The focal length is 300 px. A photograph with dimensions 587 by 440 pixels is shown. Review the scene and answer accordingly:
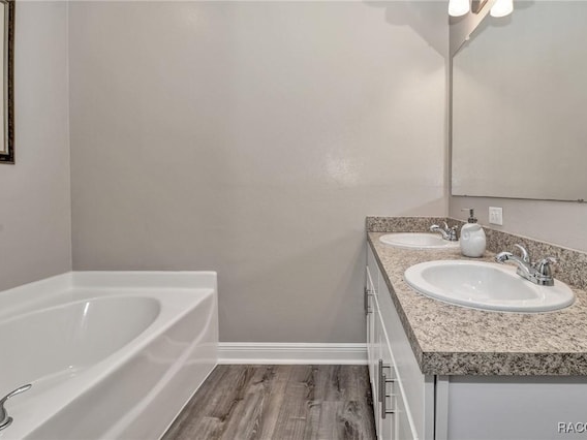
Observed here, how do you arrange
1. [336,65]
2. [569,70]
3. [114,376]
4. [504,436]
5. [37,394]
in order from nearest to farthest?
[504,436], [569,70], [114,376], [37,394], [336,65]

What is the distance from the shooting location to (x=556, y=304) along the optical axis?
0.70 m

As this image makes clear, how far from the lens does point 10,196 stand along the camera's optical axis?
1739 mm

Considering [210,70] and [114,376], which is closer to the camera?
[114,376]

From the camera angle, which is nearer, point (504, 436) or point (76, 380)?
point (504, 436)

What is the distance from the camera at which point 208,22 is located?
203 cm

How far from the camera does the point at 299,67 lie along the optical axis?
200 centimetres

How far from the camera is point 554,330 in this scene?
0.59m

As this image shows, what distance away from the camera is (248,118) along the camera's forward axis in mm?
2031

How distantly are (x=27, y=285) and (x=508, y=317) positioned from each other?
2.37 meters

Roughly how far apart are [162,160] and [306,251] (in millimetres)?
1141

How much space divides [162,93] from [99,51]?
0.51m

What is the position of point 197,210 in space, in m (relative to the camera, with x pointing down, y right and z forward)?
(-0.07, -0.64, 2.08)

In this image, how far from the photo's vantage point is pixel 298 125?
2.01m

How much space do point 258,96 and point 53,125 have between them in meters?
1.32

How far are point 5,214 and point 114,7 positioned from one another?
147cm

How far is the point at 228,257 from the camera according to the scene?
208 cm

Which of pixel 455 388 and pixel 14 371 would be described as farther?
pixel 14 371

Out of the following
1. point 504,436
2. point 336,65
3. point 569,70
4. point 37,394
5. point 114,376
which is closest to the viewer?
point 504,436

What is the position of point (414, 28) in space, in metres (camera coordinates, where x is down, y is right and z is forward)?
(-1.24, 0.79, 1.94)

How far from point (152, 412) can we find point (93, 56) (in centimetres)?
220

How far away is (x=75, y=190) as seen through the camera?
213 cm

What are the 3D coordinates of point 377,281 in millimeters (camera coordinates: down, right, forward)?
(287, 396, 1413)
